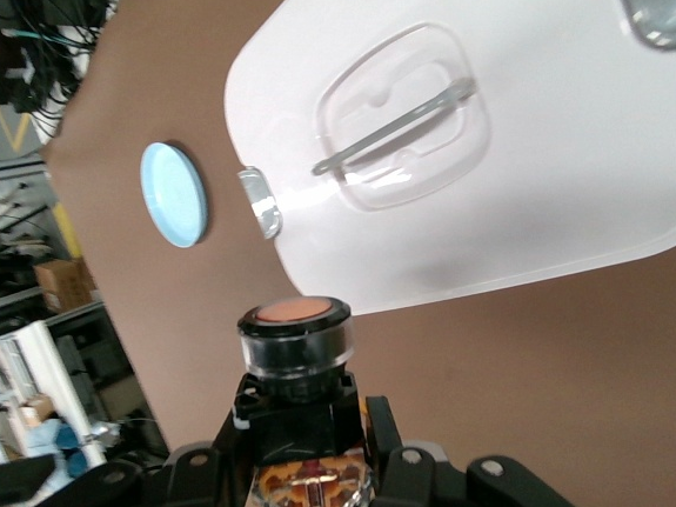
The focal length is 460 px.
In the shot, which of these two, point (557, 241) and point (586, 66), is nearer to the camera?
point (586, 66)

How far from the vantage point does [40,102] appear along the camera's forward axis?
108.9 cm

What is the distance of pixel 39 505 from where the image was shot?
97mm

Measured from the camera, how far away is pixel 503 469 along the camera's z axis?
0.349 feet

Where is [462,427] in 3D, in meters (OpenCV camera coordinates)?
(0.147, 0.206, 0.535)

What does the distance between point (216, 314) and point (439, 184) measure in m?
0.654

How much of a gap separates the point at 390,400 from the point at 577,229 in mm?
423

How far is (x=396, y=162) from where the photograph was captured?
11.94 inches

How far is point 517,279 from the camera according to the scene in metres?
0.274

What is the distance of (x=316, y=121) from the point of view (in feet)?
1.110

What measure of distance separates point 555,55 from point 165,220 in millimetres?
761

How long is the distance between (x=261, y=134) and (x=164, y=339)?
0.822 meters

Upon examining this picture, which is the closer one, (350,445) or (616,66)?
(350,445)

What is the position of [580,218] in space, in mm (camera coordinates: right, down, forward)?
(127, -19, 237)

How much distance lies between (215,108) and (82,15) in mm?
380

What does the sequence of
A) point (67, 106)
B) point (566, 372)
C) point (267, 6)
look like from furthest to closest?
point (67, 106)
point (267, 6)
point (566, 372)

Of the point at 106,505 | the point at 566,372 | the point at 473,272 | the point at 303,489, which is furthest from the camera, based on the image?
the point at 566,372

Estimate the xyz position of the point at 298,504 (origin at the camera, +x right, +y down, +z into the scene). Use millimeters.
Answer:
(-12, 75, 136)

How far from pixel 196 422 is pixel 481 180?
40.50 inches

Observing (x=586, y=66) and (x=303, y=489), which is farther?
(x=586, y=66)

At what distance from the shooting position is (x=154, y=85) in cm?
75.4

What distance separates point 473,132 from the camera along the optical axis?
0.857ft

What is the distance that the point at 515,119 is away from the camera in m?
0.243
